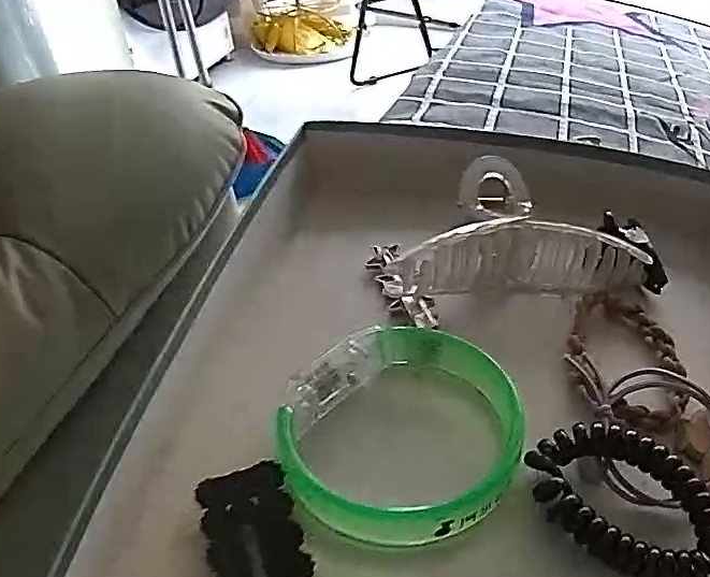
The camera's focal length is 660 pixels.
the spot at pixel (629, 96) distance from lens:
43.1 cm
camera range to the spot at pixel (205, 104):
57.1 cm
more distant of the spot at pixel (55, 436) / the spot at pixel (337, 520):
The spot at pixel (55, 436)
range to the spot at pixel (84, 184):
49.6 cm
the spot at pixel (419, 307) distance from lens:
24.1 cm
depth to the spot at pixel (89, 259):
47.0 cm
the spot at pixel (337, 520) → the spot at pixel (89, 259) length:
36.4 cm
